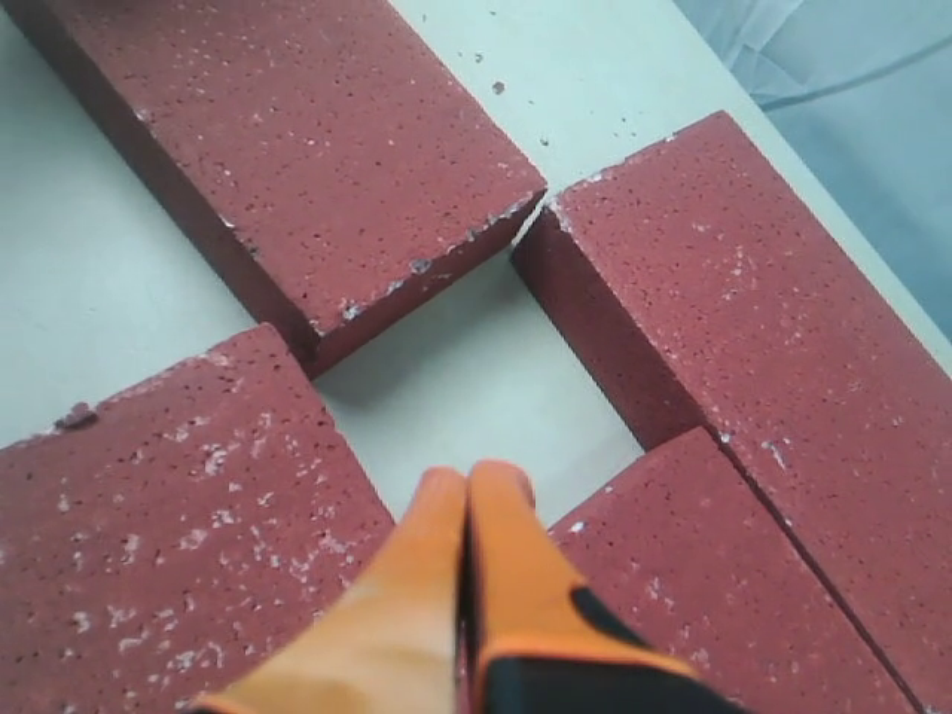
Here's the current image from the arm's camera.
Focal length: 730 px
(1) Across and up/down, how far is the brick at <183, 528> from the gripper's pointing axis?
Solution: 8.1 centimetres left, 5.4 centimetres down
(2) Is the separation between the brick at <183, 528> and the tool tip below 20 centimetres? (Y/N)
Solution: Y
